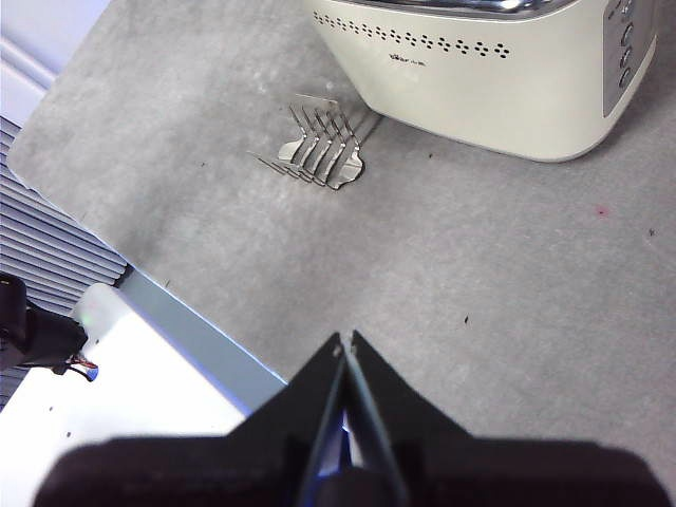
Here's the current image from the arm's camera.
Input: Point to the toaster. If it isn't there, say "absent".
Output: (487, 74)
